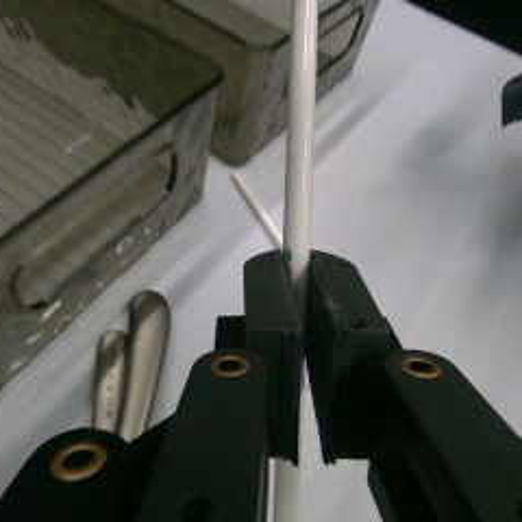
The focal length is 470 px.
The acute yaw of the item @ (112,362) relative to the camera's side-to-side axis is 83 degrees.
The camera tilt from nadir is 35 degrees.
